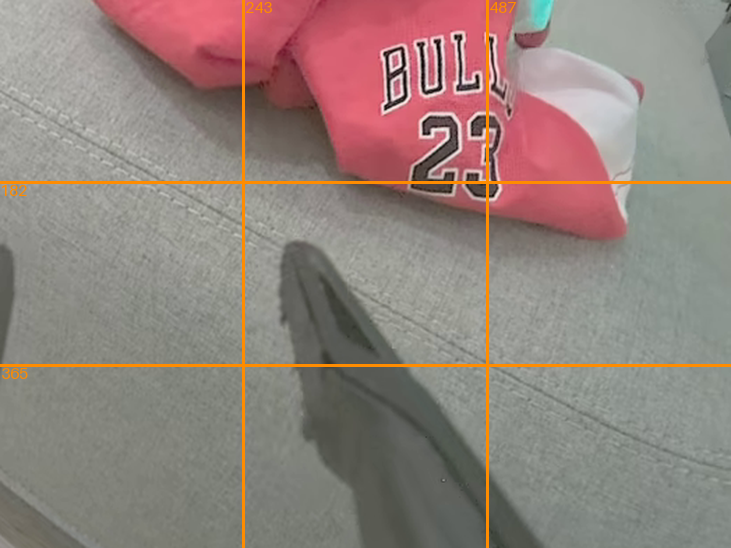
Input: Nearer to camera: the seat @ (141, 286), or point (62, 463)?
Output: the seat @ (141, 286)
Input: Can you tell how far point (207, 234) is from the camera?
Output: 265 mm
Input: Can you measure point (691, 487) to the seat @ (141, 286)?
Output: 209 mm
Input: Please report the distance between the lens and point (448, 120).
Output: 258 mm
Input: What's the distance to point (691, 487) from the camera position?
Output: 285 mm
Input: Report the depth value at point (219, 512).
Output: 309 mm
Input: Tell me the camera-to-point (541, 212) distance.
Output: 287 mm
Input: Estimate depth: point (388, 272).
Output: 279 mm
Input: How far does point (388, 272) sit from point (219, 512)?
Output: 132 mm
